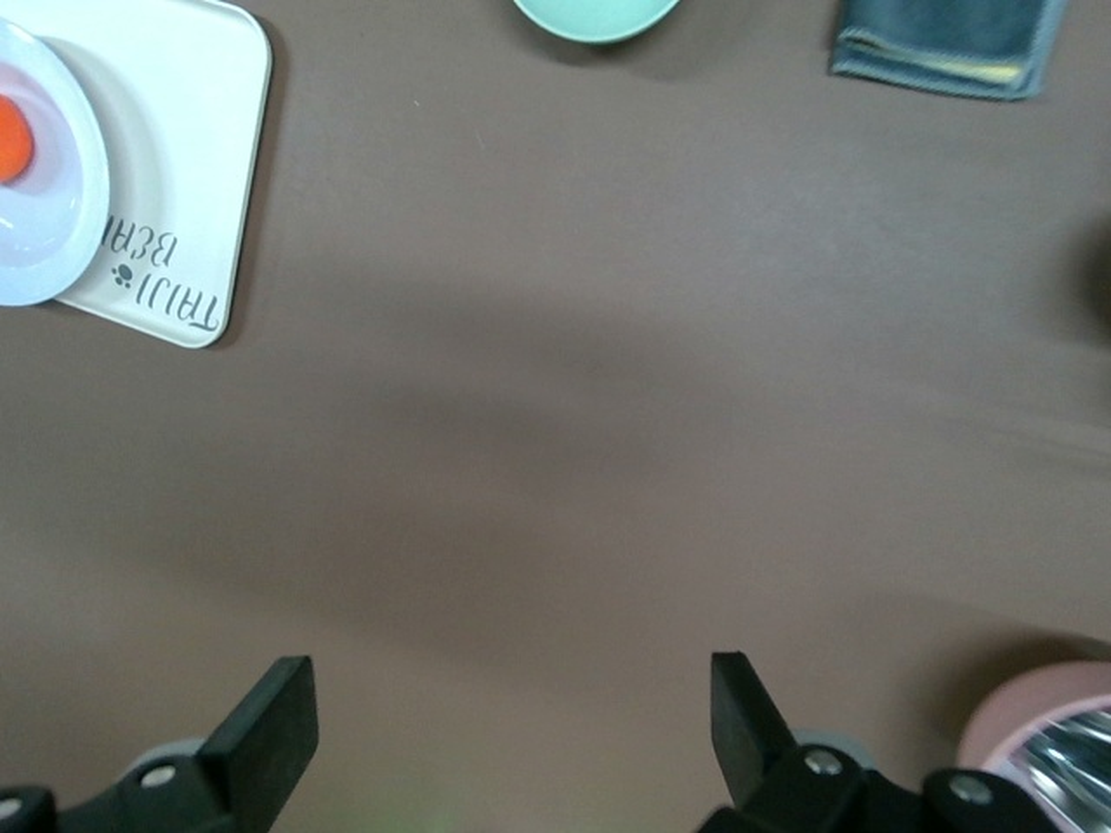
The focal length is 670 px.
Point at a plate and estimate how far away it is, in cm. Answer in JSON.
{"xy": [52, 198], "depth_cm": 56.5}
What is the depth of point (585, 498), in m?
0.53
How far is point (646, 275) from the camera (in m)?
0.48
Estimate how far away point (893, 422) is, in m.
0.47
